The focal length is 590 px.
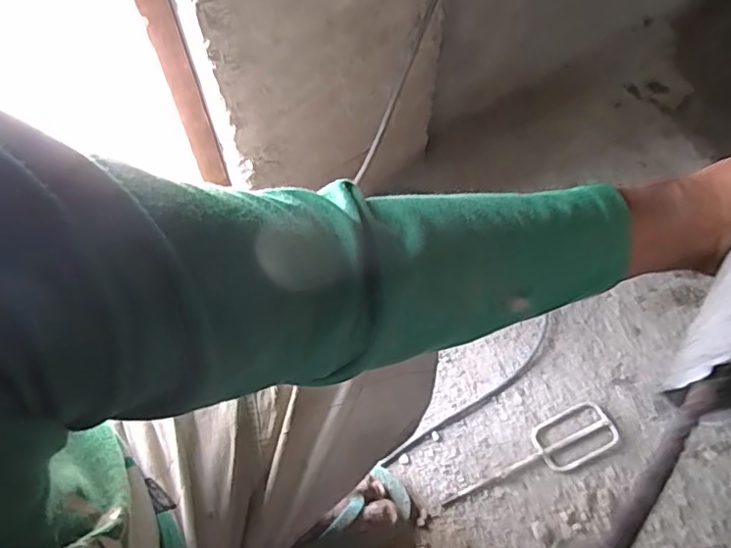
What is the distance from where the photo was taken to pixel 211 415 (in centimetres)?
39.8

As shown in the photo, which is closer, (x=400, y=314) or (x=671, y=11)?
(x=400, y=314)

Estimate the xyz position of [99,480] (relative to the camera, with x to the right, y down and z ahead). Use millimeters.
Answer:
(-115, 90, 246)

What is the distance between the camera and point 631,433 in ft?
2.551

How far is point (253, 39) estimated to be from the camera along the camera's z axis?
55.5 cm

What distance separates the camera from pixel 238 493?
0.406 meters

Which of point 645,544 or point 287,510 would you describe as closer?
point 287,510

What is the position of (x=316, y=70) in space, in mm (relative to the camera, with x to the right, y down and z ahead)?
(-53, -219, 624)

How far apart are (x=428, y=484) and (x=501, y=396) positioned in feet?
0.503

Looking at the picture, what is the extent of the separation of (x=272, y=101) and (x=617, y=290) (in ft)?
1.836

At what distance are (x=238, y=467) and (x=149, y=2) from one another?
43.0 centimetres

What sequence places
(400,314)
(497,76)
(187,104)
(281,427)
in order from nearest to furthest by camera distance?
1. (400,314)
2. (281,427)
3. (187,104)
4. (497,76)

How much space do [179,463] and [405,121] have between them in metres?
0.570

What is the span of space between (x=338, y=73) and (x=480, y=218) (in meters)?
0.383

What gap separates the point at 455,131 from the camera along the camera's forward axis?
3.335 ft

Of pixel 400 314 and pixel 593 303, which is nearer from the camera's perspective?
pixel 400 314

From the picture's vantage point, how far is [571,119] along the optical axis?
104.5cm

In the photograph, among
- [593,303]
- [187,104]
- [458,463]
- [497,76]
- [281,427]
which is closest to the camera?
[281,427]

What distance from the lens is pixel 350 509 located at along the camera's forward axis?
670 millimetres

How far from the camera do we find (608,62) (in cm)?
107.0

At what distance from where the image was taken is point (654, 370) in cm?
80.8

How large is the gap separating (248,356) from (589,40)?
104.8 cm

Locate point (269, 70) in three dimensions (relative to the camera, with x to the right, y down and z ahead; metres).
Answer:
(-0.098, -0.206, 0.585)
